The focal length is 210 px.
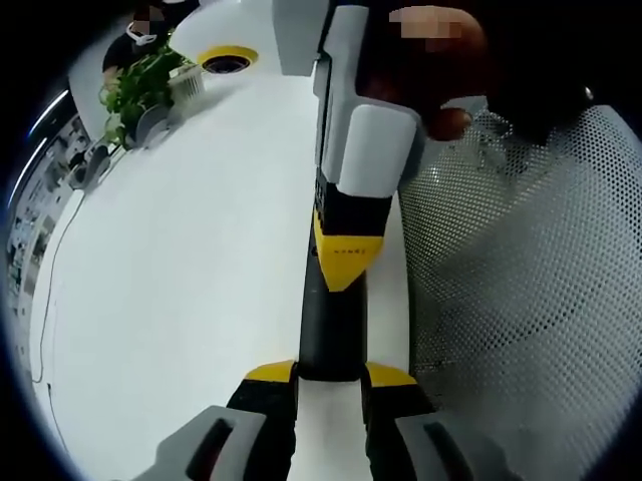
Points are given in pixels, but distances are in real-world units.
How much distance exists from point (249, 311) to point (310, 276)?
5.4cm

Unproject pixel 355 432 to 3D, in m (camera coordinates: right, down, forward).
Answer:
(0.015, 0.109, 0.098)

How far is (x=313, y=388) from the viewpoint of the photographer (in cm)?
11.4

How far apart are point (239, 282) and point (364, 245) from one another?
0.105 m

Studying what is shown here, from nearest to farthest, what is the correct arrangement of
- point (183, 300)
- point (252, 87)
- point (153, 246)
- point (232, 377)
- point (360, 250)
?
point (360, 250), point (232, 377), point (183, 300), point (153, 246), point (252, 87)

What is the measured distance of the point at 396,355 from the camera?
0.403ft

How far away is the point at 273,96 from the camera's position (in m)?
0.340

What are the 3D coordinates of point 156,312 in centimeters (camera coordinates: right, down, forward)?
(-15.2, 4.8, 13.4)

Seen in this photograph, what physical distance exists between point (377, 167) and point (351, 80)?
0.030 meters

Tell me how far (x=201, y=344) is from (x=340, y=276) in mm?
115

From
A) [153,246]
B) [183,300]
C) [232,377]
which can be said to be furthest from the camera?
[153,246]

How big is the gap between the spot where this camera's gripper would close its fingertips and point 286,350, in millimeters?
29

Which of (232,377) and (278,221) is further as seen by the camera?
(278,221)

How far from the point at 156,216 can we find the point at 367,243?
9.69 inches

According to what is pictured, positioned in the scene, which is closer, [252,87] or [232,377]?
[232,377]

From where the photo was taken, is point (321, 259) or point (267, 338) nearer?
point (321, 259)

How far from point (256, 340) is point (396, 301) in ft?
0.327

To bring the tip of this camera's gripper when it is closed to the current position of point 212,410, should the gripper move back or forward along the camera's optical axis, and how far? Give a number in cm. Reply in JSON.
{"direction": "back", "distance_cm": 7.1}

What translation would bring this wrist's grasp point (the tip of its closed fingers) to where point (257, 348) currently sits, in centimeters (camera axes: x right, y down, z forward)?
(-4.7, 1.0, 0.2)

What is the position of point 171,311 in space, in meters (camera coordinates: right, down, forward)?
(-0.134, 0.045, 0.135)

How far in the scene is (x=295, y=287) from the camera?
0.147 meters

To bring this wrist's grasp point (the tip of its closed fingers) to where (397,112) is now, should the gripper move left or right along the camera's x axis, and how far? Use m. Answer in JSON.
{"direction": "right", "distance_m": 0.022}

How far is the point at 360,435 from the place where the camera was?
0.318ft

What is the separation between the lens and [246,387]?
0.244ft

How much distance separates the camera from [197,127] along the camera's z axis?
295mm

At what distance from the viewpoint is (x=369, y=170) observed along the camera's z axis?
63 mm

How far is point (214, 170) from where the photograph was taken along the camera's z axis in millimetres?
216
